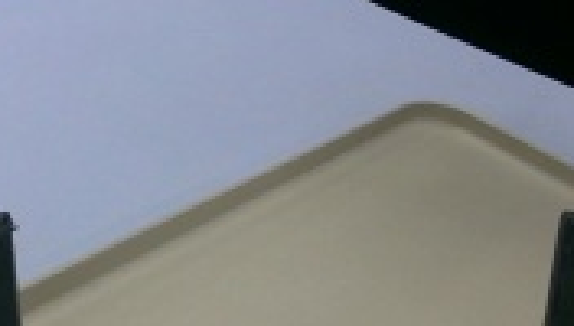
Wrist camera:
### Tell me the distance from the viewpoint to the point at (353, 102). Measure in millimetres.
Its depth is about 473 millimetres.

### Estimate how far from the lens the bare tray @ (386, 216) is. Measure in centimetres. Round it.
Roughly 37 centimetres from the viewpoint.

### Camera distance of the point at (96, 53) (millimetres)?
I'd say 465 millimetres.

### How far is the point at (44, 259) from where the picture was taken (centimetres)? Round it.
It's 29 centimetres away.

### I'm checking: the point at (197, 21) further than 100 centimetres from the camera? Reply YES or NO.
NO.

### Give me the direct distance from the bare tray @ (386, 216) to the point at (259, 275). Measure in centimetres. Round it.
~9 centimetres

